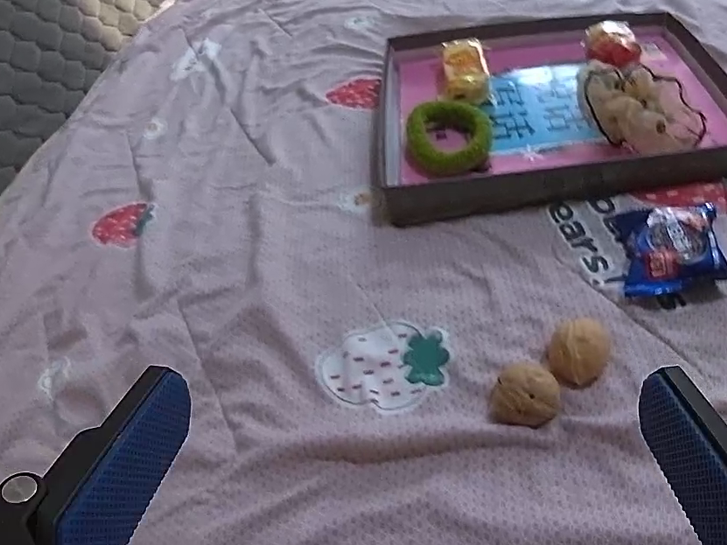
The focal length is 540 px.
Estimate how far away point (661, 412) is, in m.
0.099
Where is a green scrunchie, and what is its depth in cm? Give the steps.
Pixel: (450, 115)
Edges: (405, 138), (491, 138)
Size in the image = 491 − 405 = 86 px
Physical size ≈ 6.7 cm
Depth = focal length × physical size / size in the image = 540 × 6.7 / 86 = 42.1 cm
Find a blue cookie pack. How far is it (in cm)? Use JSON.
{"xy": [673, 248], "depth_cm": 30.3}
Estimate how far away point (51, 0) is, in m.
0.644
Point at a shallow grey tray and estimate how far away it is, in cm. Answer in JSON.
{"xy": [478, 193], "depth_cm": 37.6}
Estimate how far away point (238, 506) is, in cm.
23.9
